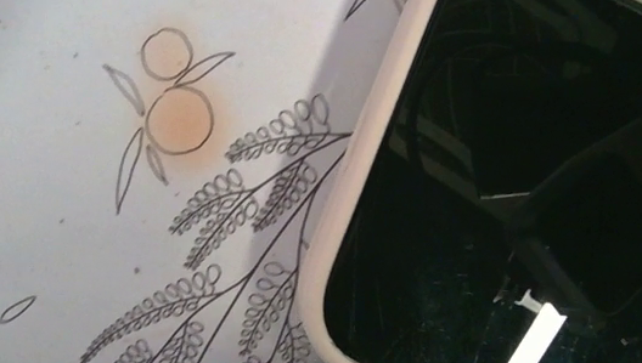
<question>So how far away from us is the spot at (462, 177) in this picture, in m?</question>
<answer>around 0.09 m</answer>
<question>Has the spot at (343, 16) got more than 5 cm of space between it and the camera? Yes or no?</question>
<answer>yes</answer>
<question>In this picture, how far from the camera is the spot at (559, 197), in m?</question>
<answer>around 0.09 m</answer>
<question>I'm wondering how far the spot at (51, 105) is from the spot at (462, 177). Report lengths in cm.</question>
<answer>around 7 cm</answer>
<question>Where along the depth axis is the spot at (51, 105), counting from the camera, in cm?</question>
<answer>around 9 cm</answer>
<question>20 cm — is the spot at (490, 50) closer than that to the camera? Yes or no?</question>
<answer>yes</answer>
